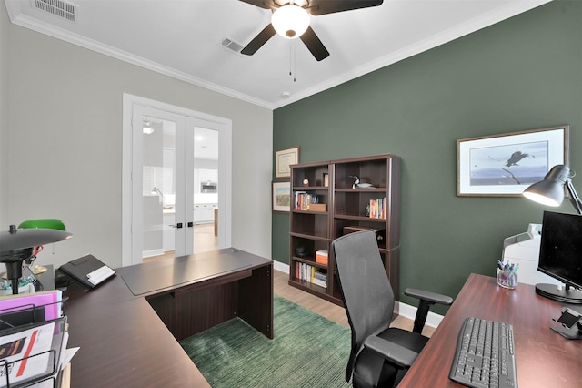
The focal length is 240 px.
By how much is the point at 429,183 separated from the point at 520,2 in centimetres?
162

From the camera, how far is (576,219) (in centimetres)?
127

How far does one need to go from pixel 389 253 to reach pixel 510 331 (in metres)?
1.47

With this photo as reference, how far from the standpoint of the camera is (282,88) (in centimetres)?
362

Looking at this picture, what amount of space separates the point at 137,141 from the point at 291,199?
81.8 inches

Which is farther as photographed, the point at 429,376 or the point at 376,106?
the point at 376,106

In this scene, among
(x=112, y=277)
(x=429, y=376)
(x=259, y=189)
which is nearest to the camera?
(x=429, y=376)

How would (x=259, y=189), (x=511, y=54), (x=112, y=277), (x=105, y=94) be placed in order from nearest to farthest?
(x=112, y=277) < (x=511, y=54) < (x=105, y=94) < (x=259, y=189)

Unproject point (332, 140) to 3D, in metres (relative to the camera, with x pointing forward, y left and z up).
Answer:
(3.39, -0.59, 0.76)

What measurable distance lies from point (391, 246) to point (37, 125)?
3.69 meters

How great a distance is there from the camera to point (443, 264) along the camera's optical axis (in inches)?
94.1

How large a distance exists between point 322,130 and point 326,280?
2.13 m

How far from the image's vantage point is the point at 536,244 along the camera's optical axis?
65.4 inches

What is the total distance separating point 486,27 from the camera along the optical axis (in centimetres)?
214

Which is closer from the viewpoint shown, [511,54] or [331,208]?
[511,54]

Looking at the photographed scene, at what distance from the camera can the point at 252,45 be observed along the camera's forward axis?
6.61 feet

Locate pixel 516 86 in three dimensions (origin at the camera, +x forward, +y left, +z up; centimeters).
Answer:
(201, -191, 90)

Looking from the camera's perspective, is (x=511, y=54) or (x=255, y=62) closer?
(x=511, y=54)

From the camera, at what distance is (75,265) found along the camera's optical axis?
63.3 inches

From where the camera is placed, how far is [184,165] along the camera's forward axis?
10.5 ft

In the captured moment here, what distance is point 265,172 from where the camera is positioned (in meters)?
4.21

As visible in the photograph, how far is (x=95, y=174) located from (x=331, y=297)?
3.04m

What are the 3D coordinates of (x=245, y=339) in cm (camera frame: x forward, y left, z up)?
(217, 42, -133)
